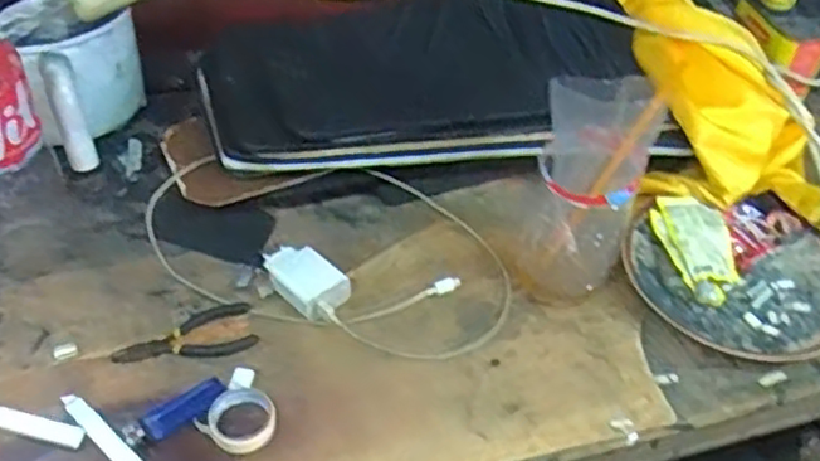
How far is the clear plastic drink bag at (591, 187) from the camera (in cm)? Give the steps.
Edge pixels: (613, 78), (567, 298)
True size across the view: about 19.3 cm
Size in the image = sqrt((613 - 567)^2 + (298 - 78)^2) = 225 px
Focal length: about 810 px
Distance from the camera = focal length * true size / size in the image = 810 * 19.3 / 225 = 69.5 cm
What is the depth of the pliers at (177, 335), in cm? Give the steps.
Edge pixels: (110, 357), (258, 338)
True size across the view: about 12.7 cm
Size in the image = sqrt((258 - 110)^2 + (357 - 338)^2) = 149 px
Distance from the camera = focal length * true size / size in the image = 810 * 12.7 / 149 = 69.0 cm
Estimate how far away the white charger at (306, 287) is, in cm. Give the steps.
Edge pixels: (276, 251), (338, 307)
True size across the view: about 7.5 cm
Size in the image = sqrt((338 - 276)^2 + (307 - 251)^2) = 84 px
Distance from the camera = focal length * true size / size in the image = 810 * 7.5 / 84 = 72.3 cm
